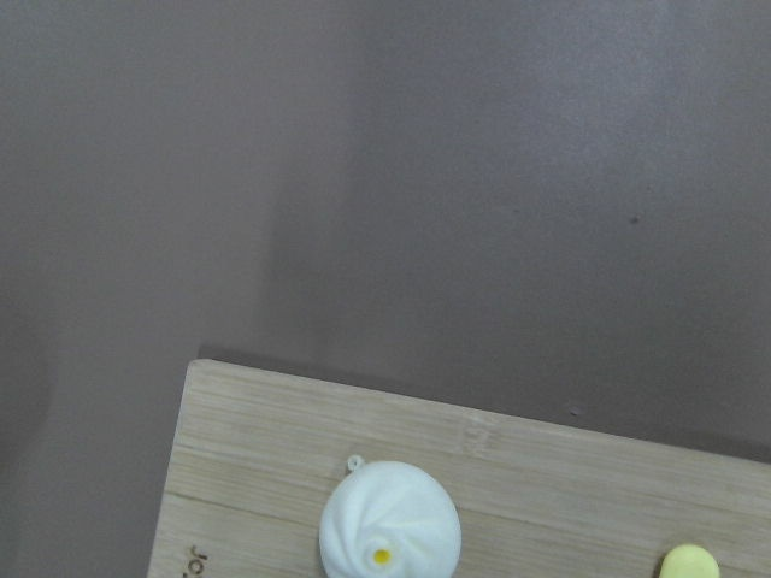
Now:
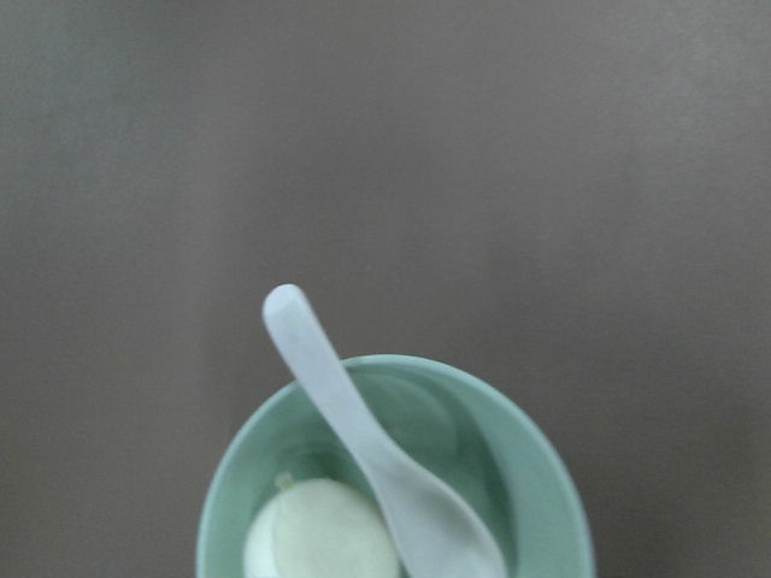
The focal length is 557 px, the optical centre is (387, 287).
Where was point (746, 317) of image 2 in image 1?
[103, 310]
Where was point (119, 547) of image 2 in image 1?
out of view
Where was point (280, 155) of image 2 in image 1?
out of view
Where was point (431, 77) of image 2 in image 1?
out of view
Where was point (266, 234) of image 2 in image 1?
out of view
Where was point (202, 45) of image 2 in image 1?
out of view
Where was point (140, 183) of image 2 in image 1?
out of view
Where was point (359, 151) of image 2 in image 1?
out of view
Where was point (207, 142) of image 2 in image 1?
out of view
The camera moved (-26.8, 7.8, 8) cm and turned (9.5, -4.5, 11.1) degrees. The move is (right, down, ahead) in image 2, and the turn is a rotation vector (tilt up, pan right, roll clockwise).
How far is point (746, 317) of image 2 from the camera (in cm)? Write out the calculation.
In image 1: (103, 310)
Lens distortion: small
With the camera's turn undone = (103, 310) rotated by (-9.5, 4.5, -11.1) degrees = (167, 451)
Parallax in x = 167 - 746 = -579 px
Pixels from centre = 167 - 387 = -220 px
Depth = (focal length * move right - pixels from centre * move ahead) / parallax = (557 * (-26.8) - (-220) * 8) / (-579) = (-14927.6 - (-1760)) / (-579) = -13167.6 / (-579) = 22.7 cm
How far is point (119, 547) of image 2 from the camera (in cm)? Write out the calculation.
In image 1: out of view, so can't triangulate
Estimated depth ≈ 27.8 cm
